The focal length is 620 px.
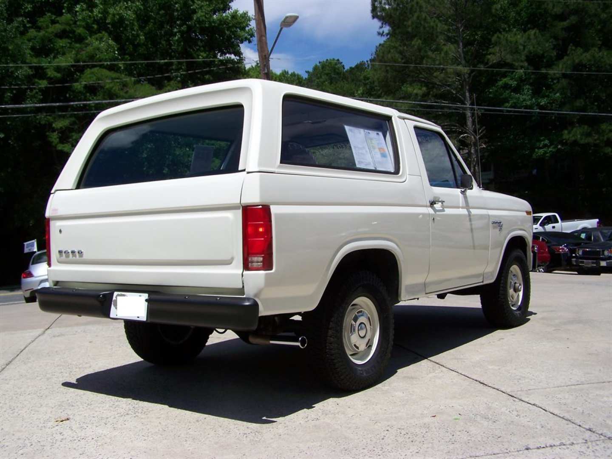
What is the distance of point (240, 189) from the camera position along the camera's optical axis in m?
3.83

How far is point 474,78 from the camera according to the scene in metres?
37.6

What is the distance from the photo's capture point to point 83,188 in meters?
4.95

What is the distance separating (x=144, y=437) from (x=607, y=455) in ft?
8.97

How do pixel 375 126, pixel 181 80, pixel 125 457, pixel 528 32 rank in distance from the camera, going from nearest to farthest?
pixel 125 457, pixel 375 126, pixel 181 80, pixel 528 32

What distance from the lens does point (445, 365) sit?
553 cm

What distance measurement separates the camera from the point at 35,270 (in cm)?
1562

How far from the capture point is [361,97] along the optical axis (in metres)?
40.2

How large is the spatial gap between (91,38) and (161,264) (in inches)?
936

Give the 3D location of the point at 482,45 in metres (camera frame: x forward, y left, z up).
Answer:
(37.97, -10.76, 11.25)

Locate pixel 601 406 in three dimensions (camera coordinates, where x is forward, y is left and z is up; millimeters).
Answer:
(4332, -2056, -1233)

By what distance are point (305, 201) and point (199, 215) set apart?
0.70m

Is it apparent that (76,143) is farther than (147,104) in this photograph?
Yes

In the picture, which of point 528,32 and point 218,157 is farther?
point 528,32

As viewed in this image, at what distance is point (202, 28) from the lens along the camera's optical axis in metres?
28.5

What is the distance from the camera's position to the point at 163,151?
4.64 metres

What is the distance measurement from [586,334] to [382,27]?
32.5m

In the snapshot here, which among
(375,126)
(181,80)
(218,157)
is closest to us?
(218,157)

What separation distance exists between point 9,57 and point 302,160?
68.5ft

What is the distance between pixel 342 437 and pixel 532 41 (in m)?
33.8

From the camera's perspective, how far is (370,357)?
15.8ft

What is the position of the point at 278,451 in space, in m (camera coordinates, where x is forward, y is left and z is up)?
(3.62, 0.16, -1.29)
